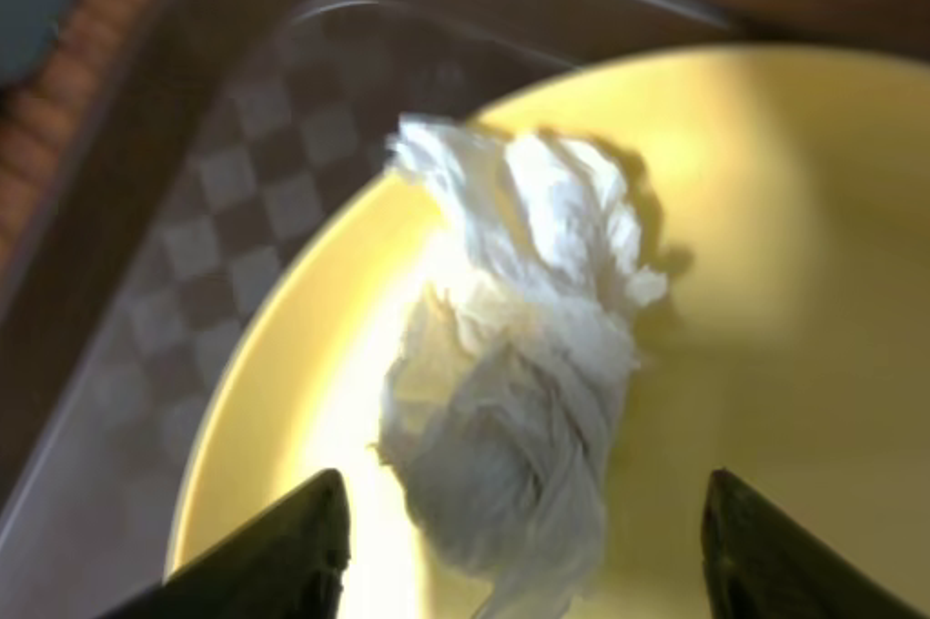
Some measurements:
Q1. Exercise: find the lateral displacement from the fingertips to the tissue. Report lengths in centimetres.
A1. left by 0.1

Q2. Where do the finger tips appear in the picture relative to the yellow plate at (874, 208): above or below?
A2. below

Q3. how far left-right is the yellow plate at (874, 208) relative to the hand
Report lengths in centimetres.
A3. right by 6.3

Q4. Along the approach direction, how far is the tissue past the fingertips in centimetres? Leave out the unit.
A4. 0.8

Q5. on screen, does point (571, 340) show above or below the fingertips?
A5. above

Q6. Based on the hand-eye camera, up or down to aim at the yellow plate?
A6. up

